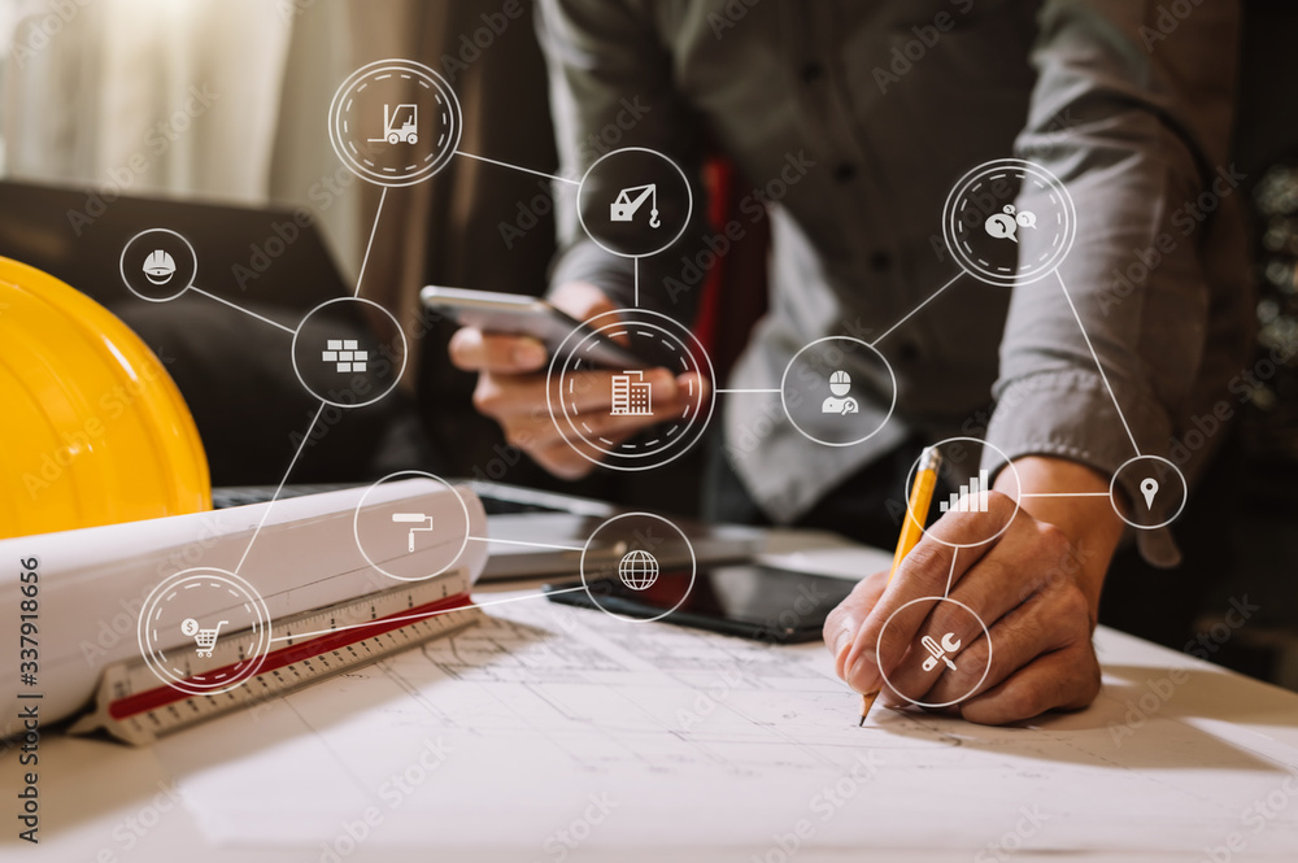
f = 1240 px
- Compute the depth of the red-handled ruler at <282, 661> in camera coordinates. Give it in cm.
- ~51.1 cm.
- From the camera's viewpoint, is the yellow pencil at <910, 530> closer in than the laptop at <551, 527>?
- Yes.
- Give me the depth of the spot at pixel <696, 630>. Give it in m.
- ~0.614 m.
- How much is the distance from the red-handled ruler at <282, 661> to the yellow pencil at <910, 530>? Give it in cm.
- ~26.7 cm.
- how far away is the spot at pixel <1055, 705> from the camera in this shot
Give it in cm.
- ~52.3 cm.
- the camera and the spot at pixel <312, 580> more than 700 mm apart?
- No.
